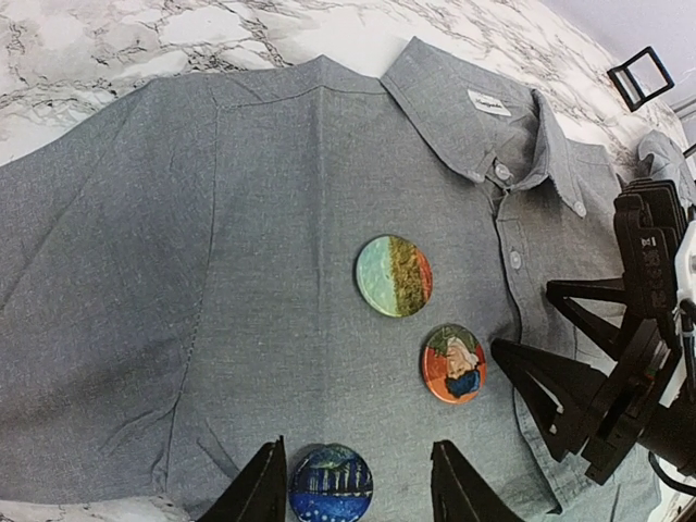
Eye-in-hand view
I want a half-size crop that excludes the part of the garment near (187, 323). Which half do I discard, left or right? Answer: Left.
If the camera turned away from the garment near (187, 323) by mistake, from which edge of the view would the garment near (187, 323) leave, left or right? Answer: Left.
